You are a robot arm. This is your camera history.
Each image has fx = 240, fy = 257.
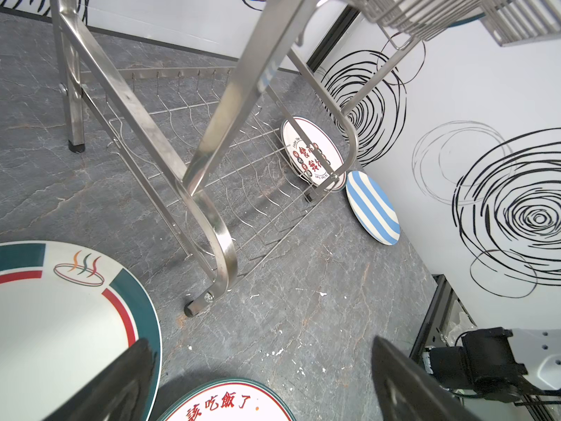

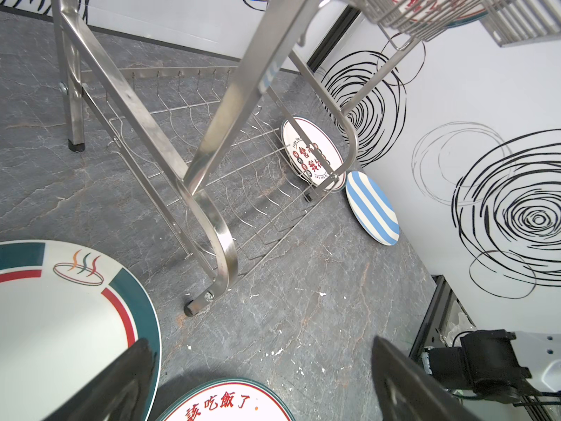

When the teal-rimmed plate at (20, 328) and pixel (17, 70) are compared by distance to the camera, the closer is the teal-rimmed plate at (20, 328).
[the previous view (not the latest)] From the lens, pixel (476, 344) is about 42 cm away.
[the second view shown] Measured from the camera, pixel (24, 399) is 16 cm away.
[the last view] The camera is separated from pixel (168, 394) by 22 cm.
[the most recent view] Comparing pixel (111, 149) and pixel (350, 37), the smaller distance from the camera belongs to pixel (111, 149).
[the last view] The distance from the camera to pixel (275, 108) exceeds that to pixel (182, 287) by 31 cm.
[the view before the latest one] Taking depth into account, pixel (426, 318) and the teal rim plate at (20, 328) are 68 cm apart.
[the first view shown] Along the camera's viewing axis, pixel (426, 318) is 56 cm out.
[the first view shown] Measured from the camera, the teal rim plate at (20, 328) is 18 cm away.
